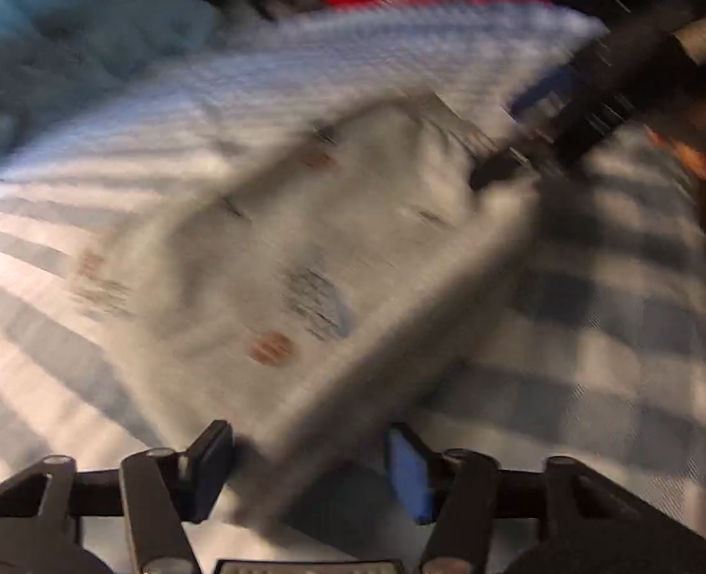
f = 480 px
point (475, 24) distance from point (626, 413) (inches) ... 25.0
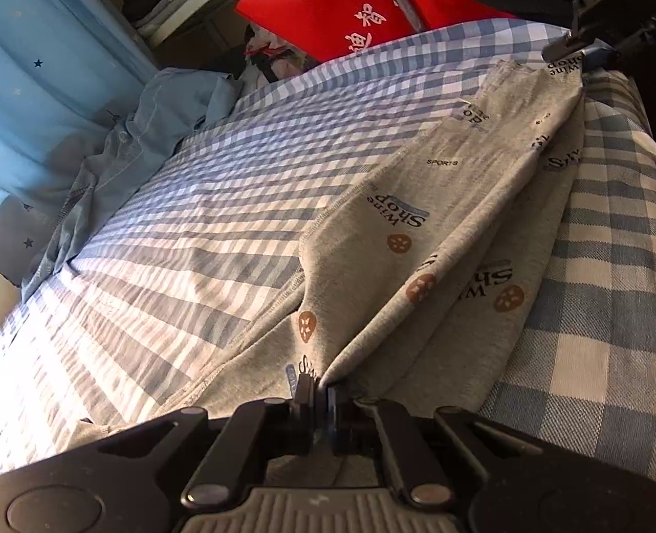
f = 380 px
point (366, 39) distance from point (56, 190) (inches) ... 44.3
